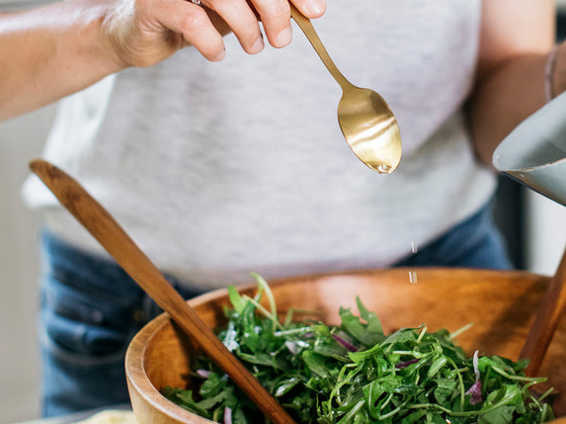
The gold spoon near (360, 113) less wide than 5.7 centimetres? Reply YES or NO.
YES
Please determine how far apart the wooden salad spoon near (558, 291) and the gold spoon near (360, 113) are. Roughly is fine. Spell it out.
seventeen centimetres
